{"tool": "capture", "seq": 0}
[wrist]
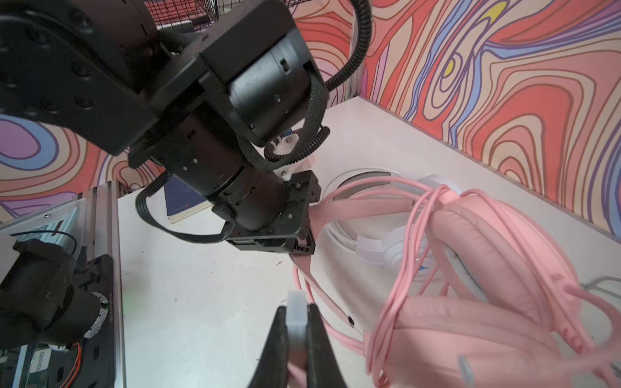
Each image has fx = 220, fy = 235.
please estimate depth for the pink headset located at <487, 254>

152 millimeters

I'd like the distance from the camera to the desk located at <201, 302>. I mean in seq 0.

332 millimeters

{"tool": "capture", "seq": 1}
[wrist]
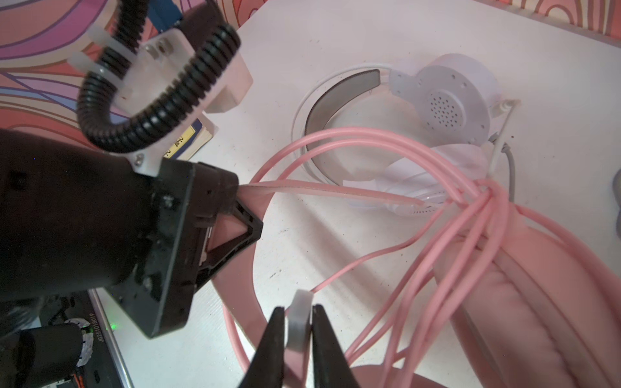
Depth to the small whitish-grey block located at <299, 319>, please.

77 millimeters

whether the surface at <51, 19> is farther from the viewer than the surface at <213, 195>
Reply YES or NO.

YES

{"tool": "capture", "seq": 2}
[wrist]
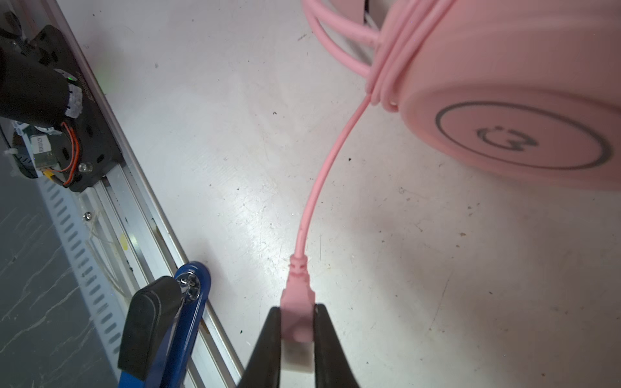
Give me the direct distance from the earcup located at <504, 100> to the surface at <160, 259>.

279 millimeters

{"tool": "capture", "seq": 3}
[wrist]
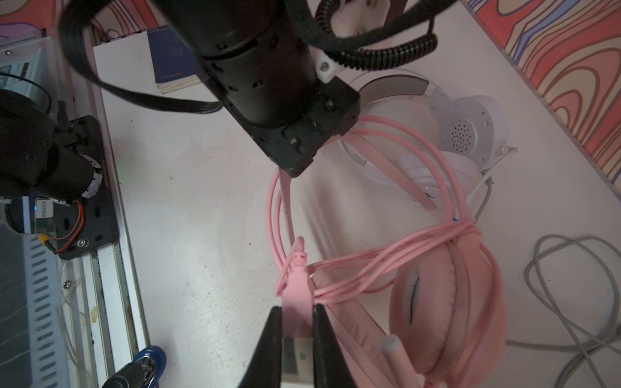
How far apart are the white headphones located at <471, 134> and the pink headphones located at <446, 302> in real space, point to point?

237 millimeters

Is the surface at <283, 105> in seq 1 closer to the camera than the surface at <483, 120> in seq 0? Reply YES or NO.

YES

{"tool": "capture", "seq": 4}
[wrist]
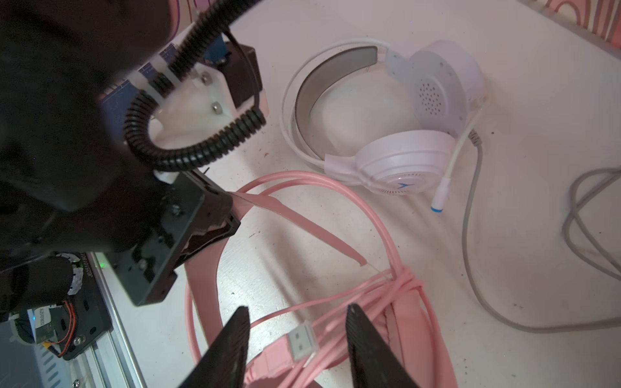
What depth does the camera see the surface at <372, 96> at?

314 millimeters

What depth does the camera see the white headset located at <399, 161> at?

194 millimeters

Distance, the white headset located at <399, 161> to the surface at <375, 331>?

152 millimeters

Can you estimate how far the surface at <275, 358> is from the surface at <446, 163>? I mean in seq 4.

196 millimeters

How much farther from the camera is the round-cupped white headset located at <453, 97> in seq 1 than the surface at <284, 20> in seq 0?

109 millimeters

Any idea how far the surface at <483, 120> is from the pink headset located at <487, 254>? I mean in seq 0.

461 millimeters

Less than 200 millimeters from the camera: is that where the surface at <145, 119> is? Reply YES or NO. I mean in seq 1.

YES

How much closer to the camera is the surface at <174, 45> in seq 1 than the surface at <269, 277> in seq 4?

177 millimeters

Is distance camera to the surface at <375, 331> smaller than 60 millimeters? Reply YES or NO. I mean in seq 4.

NO

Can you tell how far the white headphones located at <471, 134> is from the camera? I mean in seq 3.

285 millimeters

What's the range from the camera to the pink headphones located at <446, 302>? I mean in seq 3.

143 millimeters

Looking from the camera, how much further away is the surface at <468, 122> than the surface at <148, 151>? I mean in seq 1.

126 millimeters

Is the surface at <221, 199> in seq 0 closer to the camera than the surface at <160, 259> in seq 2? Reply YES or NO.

YES

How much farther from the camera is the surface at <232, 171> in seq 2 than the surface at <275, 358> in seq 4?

101 millimeters

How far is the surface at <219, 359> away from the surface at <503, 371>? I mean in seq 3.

355 millimeters

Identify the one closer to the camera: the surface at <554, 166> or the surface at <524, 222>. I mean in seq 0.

the surface at <524, 222>

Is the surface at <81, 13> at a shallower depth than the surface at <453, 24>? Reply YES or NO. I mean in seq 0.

YES

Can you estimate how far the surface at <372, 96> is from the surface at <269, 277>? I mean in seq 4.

276 millimeters

